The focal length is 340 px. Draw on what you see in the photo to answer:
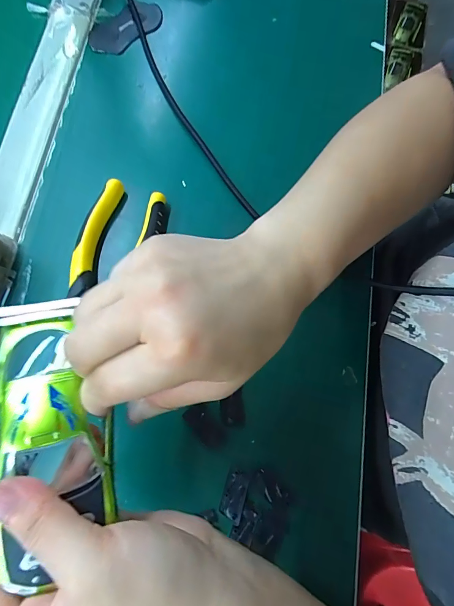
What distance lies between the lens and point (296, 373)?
0.274 metres

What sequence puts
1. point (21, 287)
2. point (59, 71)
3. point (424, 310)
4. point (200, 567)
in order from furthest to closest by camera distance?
point (59, 71), point (21, 287), point (424, 310), point (200, 567)

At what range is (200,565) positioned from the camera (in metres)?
0.156

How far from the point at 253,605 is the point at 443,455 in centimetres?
13.3

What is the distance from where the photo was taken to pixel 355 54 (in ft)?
1.181

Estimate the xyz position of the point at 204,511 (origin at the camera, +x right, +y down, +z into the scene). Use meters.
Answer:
(-0.016, 0.147, 0.247)

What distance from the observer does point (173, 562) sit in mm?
150

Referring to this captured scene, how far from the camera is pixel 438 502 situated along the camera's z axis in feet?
0.661

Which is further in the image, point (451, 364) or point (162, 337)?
point (451, 364)

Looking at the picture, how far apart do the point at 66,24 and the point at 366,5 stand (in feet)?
0.971

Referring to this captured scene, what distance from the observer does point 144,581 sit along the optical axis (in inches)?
5.56

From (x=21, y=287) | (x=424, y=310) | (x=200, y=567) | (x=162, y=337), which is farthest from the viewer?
(x=21, y=287)

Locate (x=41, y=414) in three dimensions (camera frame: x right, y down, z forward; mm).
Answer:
(-86, 52, 160)

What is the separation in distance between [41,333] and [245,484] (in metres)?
0.173

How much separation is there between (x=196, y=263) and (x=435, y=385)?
0.180 metres

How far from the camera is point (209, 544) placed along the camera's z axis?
0.564ft

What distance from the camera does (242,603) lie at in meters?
0.160

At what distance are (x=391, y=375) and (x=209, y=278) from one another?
6.93 inches

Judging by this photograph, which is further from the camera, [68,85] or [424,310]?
[68,85]

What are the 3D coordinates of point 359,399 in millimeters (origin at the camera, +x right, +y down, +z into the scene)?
(105, 76, 276)

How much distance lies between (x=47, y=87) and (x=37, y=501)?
337mm

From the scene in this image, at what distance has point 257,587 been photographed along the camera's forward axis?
17.1 cm
